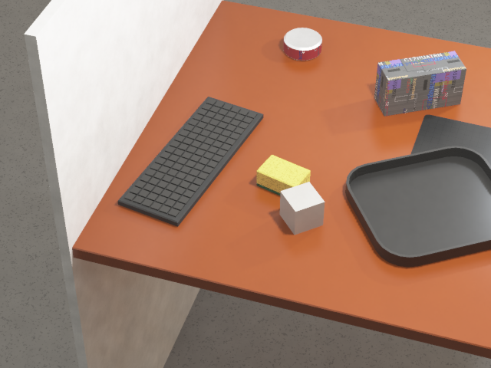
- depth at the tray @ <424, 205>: 2.04 m.
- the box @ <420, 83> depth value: 2.20 m.
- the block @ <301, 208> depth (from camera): 1.95 m.
